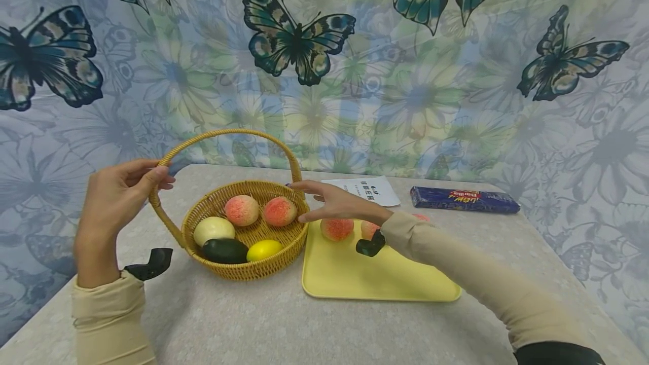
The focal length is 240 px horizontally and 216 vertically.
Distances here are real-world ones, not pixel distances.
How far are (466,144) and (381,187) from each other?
0.266 meters

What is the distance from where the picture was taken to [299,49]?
20.92 inches

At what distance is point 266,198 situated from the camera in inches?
23.65

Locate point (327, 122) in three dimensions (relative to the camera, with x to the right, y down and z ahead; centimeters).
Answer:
(-1.2, -17.8, 66.8)

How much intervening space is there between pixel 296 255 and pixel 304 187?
0.583 feet

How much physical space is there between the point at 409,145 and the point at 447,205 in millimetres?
207

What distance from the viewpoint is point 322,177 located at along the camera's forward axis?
0.736 metres

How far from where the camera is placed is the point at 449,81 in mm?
569

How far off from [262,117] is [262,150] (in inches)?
4.77

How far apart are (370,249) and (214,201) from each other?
0.377 metres

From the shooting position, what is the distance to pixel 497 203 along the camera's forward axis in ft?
2.087

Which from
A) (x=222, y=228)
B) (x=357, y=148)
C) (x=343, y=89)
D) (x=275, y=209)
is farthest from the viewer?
(x=357, y=148)

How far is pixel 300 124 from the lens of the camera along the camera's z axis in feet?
2.195

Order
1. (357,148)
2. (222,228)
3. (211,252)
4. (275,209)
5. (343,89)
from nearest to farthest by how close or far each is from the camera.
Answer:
(211,252) < (222,228) < (275,209) < (343,89) < (357,148)

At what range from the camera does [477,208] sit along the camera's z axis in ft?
2.113

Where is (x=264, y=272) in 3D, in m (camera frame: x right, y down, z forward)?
(-0.124, 0.188, 0.450)

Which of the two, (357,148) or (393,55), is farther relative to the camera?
(357,148)

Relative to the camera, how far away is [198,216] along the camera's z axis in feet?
1.715

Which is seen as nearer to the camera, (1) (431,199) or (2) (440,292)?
(2) (440,292)

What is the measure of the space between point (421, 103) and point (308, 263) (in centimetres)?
49.4

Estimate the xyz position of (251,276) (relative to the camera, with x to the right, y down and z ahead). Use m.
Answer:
(-0.148, 0.196, 0.447)

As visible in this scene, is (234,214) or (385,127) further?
(385,127)

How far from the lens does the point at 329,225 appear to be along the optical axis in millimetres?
516
